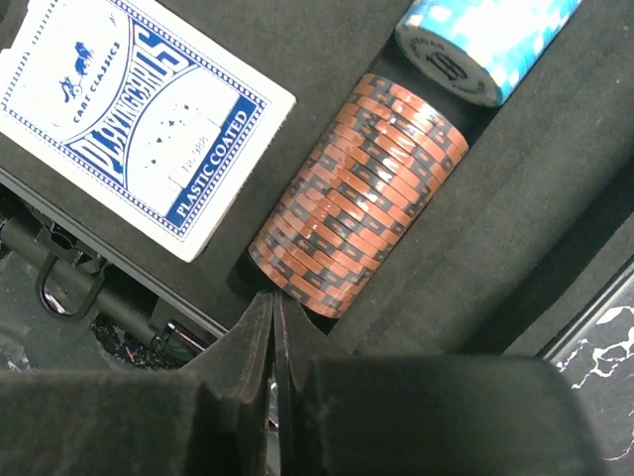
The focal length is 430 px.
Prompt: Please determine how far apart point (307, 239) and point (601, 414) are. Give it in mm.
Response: 171

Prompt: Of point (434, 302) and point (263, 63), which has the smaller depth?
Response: point (263, 63)

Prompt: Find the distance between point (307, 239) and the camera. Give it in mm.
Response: 132

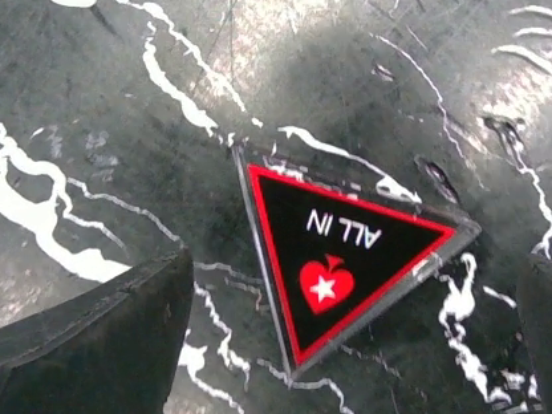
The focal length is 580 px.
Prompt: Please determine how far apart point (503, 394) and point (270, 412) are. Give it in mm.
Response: 73

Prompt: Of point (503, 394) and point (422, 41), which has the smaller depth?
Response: point (422, 41)

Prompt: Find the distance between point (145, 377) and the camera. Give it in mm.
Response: 123

